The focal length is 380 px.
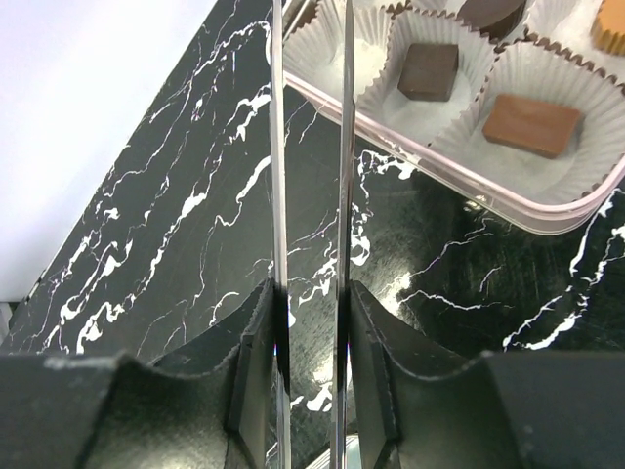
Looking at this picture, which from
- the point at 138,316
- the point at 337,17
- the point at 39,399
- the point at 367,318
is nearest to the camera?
the point at 39,399

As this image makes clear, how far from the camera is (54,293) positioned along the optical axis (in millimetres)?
381

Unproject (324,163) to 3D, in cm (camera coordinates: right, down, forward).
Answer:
(0.5, -4.9, 25.0)

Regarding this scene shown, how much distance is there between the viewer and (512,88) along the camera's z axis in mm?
177

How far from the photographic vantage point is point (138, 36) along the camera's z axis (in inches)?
13.87

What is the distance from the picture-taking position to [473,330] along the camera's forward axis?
7.68 inches

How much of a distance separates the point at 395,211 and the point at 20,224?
41.4cm

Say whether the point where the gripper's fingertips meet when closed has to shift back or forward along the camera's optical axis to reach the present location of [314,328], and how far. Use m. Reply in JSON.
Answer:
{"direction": "forward", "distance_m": 0.088}

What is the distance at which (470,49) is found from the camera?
0.18 metres

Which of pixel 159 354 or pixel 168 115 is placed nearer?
pixel 159 354

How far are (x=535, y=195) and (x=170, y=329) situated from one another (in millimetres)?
263

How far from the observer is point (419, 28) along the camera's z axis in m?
0.20

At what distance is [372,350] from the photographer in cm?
8.2

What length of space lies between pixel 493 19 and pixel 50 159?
40.7cm

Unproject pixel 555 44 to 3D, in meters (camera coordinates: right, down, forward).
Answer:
(0.101, -0.082, 0.160)

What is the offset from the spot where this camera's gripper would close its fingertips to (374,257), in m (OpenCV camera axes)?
(0.036, -0.008, 0.076)

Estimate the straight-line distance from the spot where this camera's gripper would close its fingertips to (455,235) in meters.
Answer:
0.10

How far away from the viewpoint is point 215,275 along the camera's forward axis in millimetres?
282

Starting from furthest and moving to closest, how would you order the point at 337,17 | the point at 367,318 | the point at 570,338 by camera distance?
the point at 337,17 > the point at 570,338 > the point at 367,318

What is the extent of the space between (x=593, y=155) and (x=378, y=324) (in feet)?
0.43

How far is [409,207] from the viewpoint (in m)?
0.22

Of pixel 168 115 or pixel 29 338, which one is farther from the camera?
pixel 29 338

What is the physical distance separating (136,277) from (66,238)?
0.385ft

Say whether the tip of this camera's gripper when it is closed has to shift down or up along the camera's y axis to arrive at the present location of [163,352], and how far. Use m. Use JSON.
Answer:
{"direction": "down", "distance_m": 0.069}

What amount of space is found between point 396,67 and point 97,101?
30.9 cm

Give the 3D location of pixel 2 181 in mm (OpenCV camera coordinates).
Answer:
(-309, -56, 372)

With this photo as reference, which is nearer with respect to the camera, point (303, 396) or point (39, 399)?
point (39, 399)
